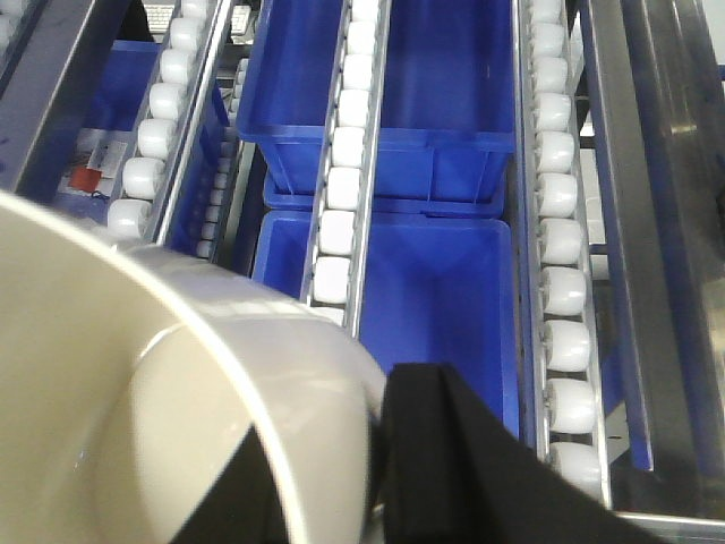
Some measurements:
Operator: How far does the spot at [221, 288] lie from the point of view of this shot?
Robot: 102 millimeters
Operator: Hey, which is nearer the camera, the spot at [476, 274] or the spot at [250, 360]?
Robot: The spot at [250, 360]
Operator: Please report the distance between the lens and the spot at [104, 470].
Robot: 166 millimeters
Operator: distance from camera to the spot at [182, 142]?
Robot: 437 millimeters
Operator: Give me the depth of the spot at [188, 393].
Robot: 165 millimeters
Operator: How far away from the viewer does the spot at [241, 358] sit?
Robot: 80 millimeters
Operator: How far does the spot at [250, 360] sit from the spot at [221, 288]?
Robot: 25 millimeters
